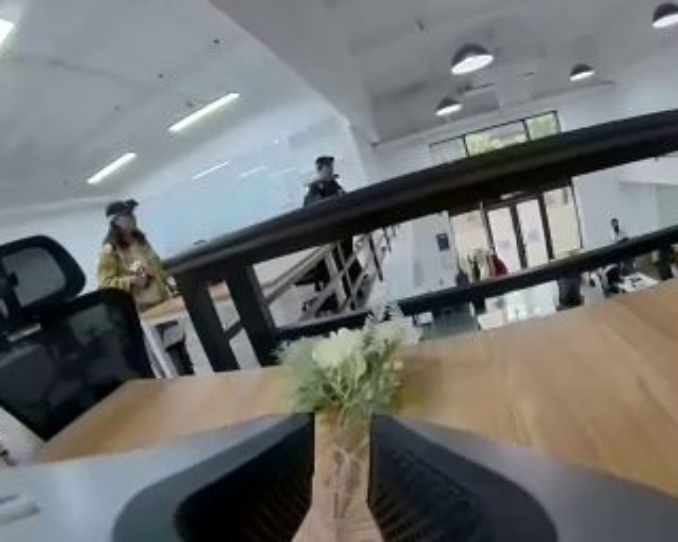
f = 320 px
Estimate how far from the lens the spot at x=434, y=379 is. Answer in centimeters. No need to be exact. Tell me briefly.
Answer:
The distance from the camera to the spot at x=434, y=379 is 41 centimeters.
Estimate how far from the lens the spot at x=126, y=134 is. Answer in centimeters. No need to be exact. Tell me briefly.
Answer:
The distance from the camera to the spot at x=126, y=134 is 503 centimeters.
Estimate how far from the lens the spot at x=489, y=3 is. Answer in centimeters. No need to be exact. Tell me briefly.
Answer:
The distance from the camera to the spot at x=489, y=3 is 373 centimeters.
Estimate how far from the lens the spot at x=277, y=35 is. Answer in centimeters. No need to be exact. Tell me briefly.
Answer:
The distance from the camera to the spot at x=277, y=35 is 191 centimeters.
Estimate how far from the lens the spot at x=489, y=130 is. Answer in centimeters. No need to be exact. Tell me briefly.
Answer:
The distance from the camera to the spot at x=489, y=130 is 611 centimeters.
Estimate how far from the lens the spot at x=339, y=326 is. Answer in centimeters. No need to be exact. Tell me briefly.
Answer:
The distance from the camera to the spot at x=339, y=326 is 66 centimeters.
